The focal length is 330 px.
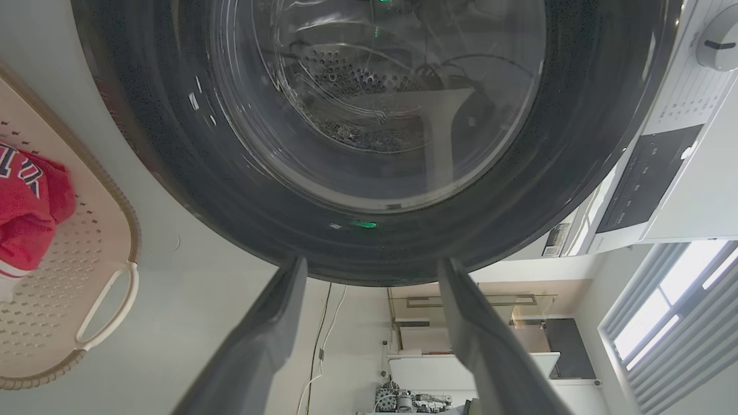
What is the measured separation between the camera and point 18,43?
0.284 metres

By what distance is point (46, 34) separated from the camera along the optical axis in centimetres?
28.0

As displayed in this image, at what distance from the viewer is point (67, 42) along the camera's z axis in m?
0.286

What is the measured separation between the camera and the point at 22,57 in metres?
0.292

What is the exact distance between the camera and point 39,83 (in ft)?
1.015
